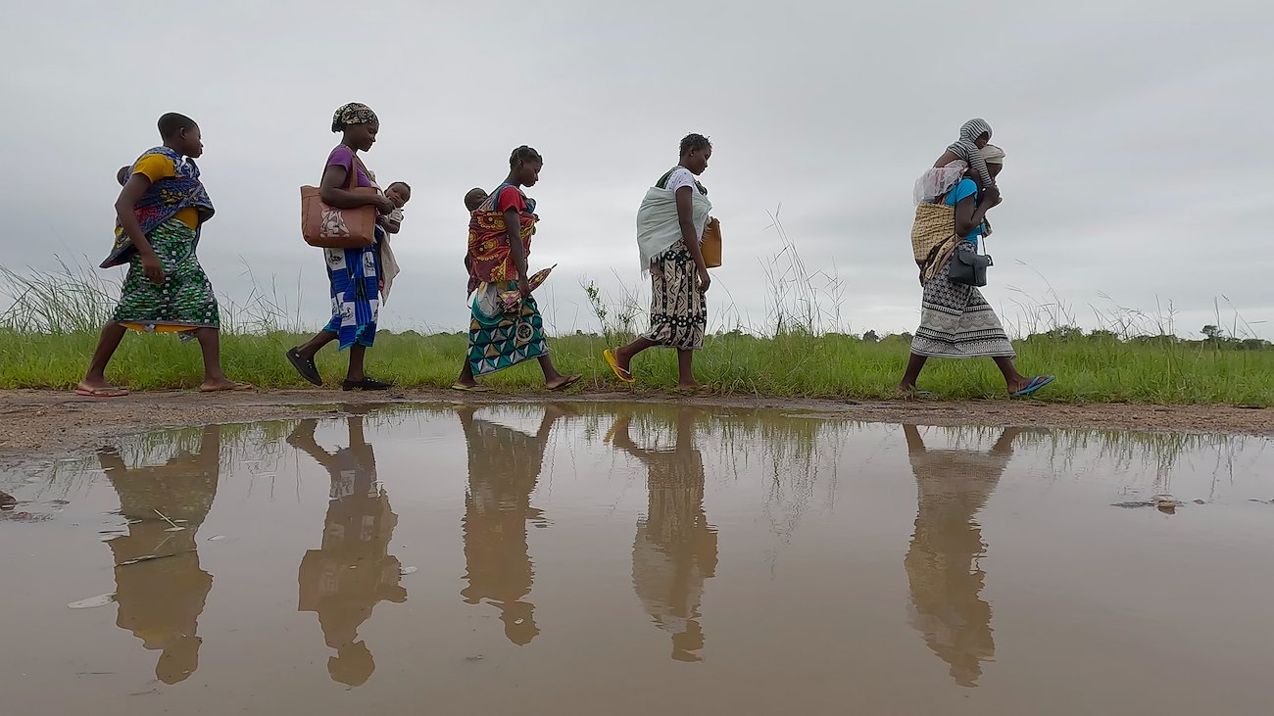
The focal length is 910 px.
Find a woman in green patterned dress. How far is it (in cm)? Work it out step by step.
Position in the image: (162, 258)
Endpoints: (126, 393), (172, 115)
Span in pixels = sqrt((172 - 126)**2 + (393 - 115)**2) = 282 px
Physical span ~ 151.4 cm
Depth = focal length * physical span / span in pixels = 910 * 151.4 / 282 = 488.6 cm
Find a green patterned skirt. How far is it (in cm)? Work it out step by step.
Position in the image: (174, 289)
Endpoints: (160, 330), (182, 221)
Span in pixels = sqrt((182 - 160)**2 + (330 - 221)**2) = 111 px
Physical span ~ 60.0 cm
Depth = focal length * physical span / span in pixels = 910 * 60.0 / 111 = 491.9 cm
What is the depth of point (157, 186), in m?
4.88
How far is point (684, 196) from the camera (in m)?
5.22
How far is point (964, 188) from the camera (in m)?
5.04
